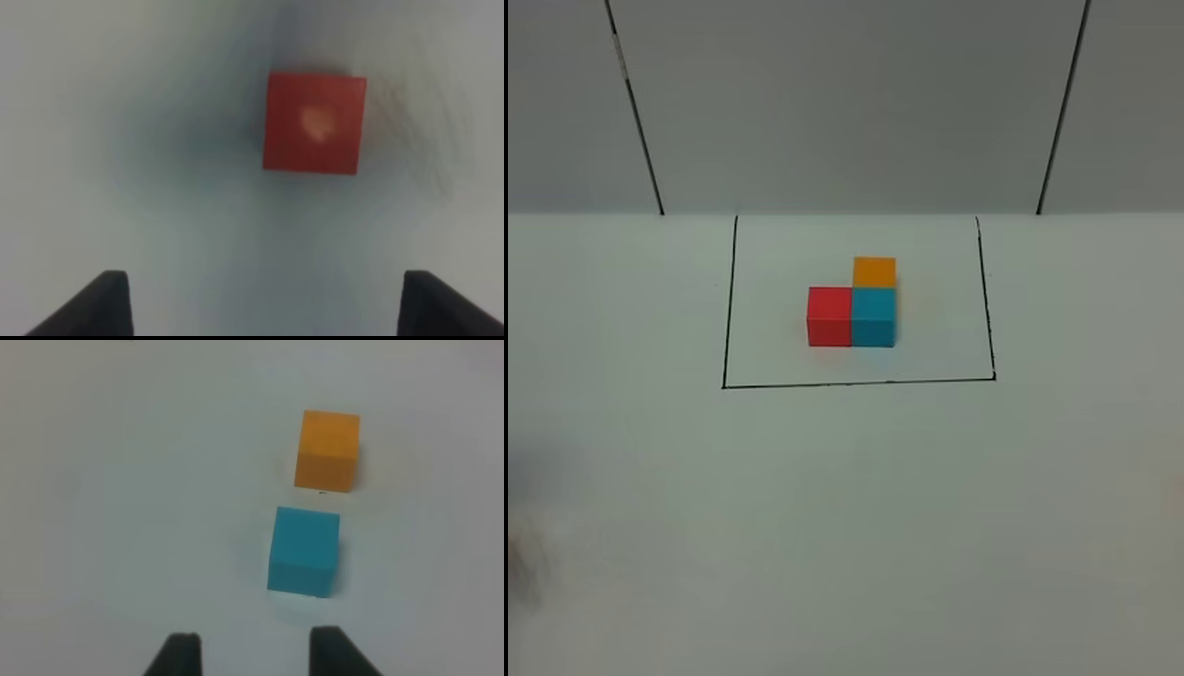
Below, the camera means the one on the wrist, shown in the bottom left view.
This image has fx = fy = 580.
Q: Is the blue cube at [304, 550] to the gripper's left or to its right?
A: Right, I think.
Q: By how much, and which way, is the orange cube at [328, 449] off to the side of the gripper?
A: My estimate is 6.7 cm to the right.
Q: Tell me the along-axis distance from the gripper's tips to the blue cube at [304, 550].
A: Roughly 22.3 cm ahead of the tips.
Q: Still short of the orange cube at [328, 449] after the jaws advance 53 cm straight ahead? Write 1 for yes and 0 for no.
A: 0
